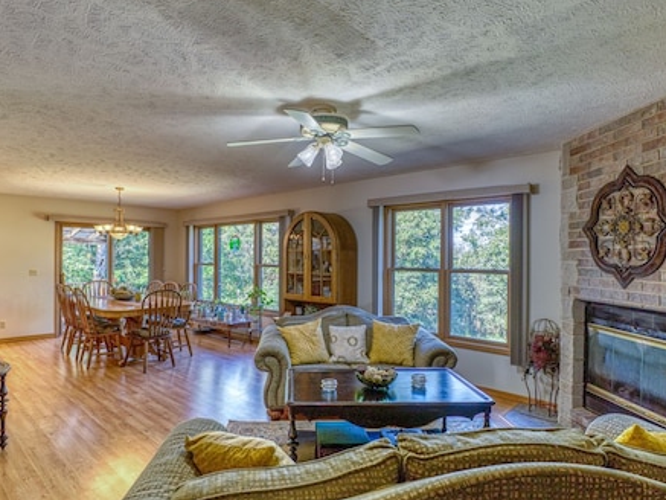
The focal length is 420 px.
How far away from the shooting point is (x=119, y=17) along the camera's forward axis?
1741mm

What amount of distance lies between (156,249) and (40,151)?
4.55m

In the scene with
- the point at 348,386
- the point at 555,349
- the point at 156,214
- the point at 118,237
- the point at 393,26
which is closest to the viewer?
the point at 393,26

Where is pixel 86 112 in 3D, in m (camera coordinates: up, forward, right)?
(0.93, 2.84, -1.68)

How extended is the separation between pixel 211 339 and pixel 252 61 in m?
5.74

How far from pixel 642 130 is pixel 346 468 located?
3012mm

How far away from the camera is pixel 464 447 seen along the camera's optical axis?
3.99 feet

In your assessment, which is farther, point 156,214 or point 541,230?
point 156,214

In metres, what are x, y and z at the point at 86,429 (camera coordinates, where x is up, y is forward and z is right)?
(-1.44, 3.26, -1.98)

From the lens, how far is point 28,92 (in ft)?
8.19

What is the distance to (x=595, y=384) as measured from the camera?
3506mm

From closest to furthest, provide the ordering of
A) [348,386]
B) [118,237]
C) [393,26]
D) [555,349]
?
[393,26]
[348,386]
[555,349]
[118,237]

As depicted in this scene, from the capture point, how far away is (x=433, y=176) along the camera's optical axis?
4.86m

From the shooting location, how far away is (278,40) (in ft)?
6.39

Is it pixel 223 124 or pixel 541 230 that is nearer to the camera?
pixel 223 124

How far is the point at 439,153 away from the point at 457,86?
1655 millimetres

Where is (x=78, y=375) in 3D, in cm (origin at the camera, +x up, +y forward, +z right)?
(-146, 473, -295)

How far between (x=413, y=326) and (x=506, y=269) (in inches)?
46.8

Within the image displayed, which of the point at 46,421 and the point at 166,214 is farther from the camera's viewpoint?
the point at 166,214

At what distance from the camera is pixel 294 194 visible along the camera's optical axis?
638 cm

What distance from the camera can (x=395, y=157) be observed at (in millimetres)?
4295

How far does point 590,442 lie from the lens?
49.9 inches

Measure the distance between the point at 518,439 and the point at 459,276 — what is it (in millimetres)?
3600
